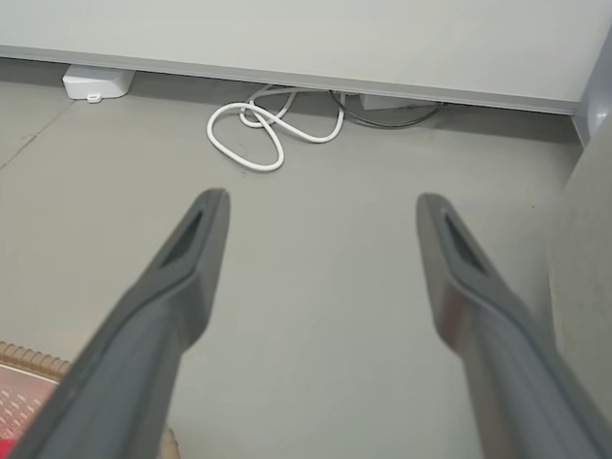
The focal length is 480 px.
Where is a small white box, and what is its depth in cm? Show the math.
Position in the image: (94, 83)
Endpoints: (63, 81), (129, 87)
Apparent span = sqrt((129 - 63)^2 + (87 - 81)^2) = 66 px
Actual span ≈ 10.0 cm
Depth = focal length * actual span / apparent span = 480 * 10.0 / 66 = 72.7 cm
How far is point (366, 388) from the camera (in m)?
0.421
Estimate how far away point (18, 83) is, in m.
0.781
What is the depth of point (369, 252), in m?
0.529
